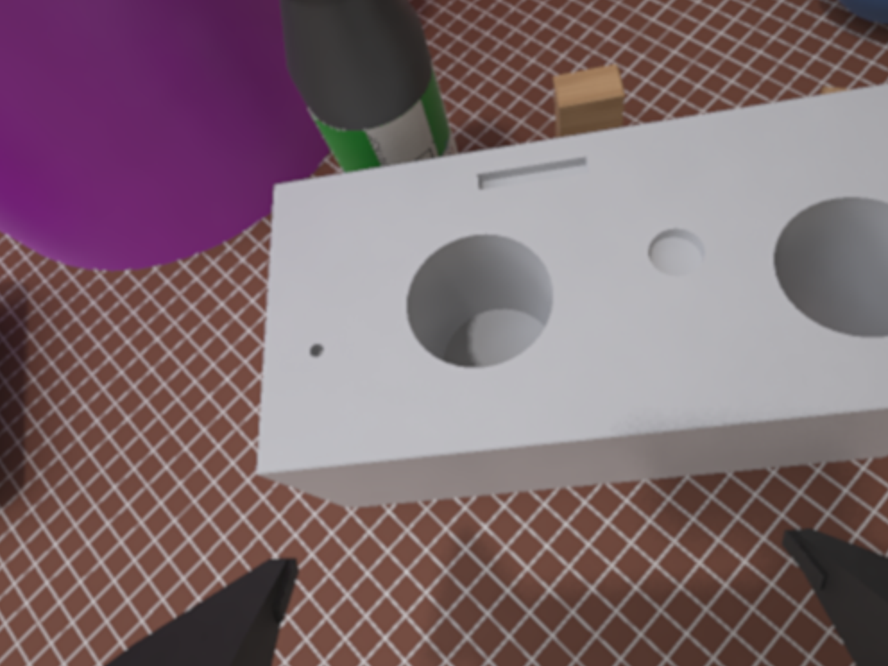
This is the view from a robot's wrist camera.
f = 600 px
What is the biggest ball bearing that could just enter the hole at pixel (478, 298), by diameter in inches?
1.8
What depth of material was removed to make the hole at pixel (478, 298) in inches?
2.1
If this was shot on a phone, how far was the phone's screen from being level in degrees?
27
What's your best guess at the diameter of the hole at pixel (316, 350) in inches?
0.2
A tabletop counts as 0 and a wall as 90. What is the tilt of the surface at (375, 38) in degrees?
70
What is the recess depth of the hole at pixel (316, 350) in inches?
0.2
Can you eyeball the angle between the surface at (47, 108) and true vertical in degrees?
1
